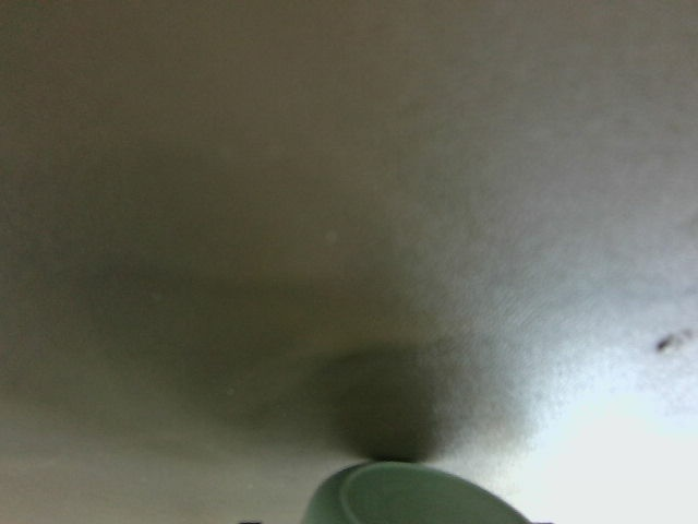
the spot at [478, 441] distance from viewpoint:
124 mm
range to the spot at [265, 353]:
86 mm
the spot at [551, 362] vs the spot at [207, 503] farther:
the spot at [207, 503]
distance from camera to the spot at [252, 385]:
97 mm
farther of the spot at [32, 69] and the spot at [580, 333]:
the spot at [580, 333]
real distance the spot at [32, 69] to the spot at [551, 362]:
87 mm
